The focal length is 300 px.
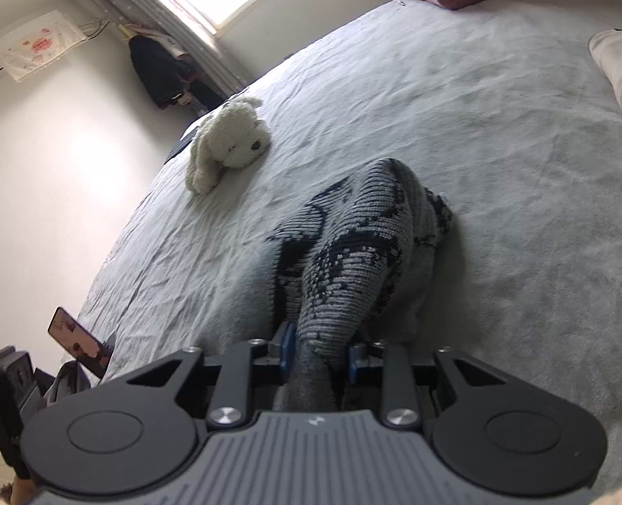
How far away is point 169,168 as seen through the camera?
4.222 feet

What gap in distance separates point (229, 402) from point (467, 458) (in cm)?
5.2

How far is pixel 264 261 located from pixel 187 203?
58.2cm

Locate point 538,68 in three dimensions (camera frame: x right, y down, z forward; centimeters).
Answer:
(26.1, -21.4, 22.0)

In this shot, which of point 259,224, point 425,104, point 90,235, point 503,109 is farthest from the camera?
point 90,235

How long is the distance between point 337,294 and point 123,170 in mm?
2233

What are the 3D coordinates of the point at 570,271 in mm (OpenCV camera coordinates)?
(150, 10, 126)

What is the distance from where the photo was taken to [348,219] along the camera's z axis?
13.6 centimetres

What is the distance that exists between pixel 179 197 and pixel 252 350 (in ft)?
2.489

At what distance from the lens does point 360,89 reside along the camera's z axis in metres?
0.455

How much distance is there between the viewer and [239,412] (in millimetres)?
58

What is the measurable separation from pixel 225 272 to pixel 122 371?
27.7 centimetres

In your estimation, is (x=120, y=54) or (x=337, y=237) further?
(x=120, y=54)

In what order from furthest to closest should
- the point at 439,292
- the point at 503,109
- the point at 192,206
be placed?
1. the point at 192,206
2. the point at 503,109
3. the point at 439,292

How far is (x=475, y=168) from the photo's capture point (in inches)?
8.52

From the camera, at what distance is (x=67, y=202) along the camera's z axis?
1408 mm

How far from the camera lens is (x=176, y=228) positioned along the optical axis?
0.606 metres

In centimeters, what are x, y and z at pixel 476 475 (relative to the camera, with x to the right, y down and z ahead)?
(2.8, 3.8, 3.5)

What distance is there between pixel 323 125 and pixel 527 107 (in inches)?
12.26

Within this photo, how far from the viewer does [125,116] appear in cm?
183.4

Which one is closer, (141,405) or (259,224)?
(141,405)

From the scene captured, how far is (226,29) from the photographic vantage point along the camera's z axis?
1.893 m
